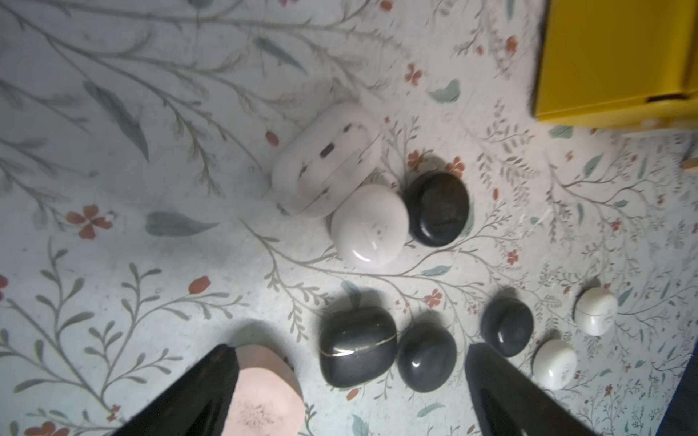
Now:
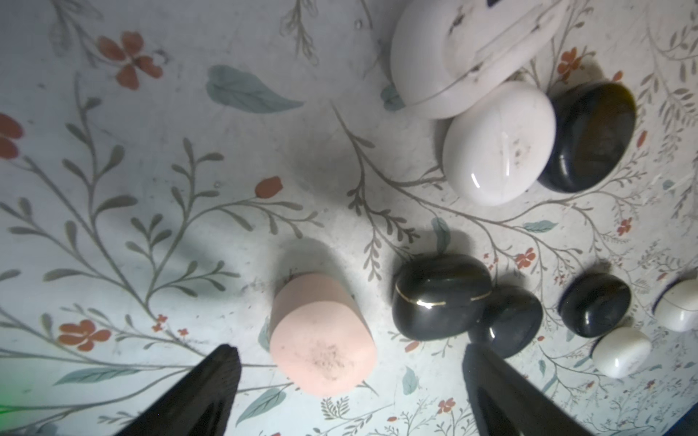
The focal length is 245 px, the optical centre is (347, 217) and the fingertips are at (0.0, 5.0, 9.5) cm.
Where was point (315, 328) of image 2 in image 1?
[241, 393]
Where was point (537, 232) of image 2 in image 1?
[436, 276]
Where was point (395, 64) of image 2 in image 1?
[275, 193]
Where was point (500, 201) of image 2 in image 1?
[384, 263]
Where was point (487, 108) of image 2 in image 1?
[348, 207]
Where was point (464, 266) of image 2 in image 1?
[371, 317]
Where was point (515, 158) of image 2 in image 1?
[378, 236]
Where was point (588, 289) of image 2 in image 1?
[496, 314]
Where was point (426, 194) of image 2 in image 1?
[330, 265]
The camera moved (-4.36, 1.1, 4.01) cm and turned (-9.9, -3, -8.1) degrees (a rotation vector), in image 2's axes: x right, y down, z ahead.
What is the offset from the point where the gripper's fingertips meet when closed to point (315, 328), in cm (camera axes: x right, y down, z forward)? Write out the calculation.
Match in image 1: (241, 393)
Lens distortion: small
With the camera's turn undone = (241, 393) rotated by (9.9, 3, 8.1) degrees = (247, 319)
Disparity in x = 247 - 315 = -68 px
Pixels from centre = 247 - 347 = -100 px
Depth = (focal length × move right - pixels from centre × move ahead) / disparity = (245 × (-4.36) - (-100) × 4.01) / (-68) = (-1068.2 - (-401)) / (-68) = -667.2 / (-68) = 9.8 cm
Right of the camera ≈ -1.3 cm
Down from the camera ≈ 4.2 cm
From the fingertips = (right, down, depth) - fingertips = (-1.3, 4.2, 9.8) - (0.0, 5.0, 9.5) = (-1.3, -0.8, 0.3) cm
Between the fingers? maybe
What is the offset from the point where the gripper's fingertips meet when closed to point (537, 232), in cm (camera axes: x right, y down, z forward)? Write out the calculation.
Match in image 1: (436, 276)
Lens distortion: small
With the camera's turn undone = (436, 276) rotated by (9.9, 3, 8.1) degrees = (442, 246)
Disparity in x = 442 - 537 = -95 px
Pixels from centre = 442 - 347 = 95 px
Depth = (focal length × move right - pixels from centre × move ahead) / disparity = (245 × (-4.36) - 95 × 4.01) / (-95) = (-1068.2 - 380.95) / (-95) = -1449.15 / (-95) = 15.3 cm
Right of the camera = (x - centre x) × depth / focal length = (537 - 347) × 15.3 / 245 = 11.9 cm
Down from the camera = (y - centre y) × depth / focal length = (232 - 217) × 15.3 / 245 = 0.9 cm
From the fingertips = (right, down, depth) - fingertips = (11.9, 0.9, 15.3) - (0.0, 5.0, 9.5) = (11.9, -4.1, 5.8) cm
Between the fingers? no
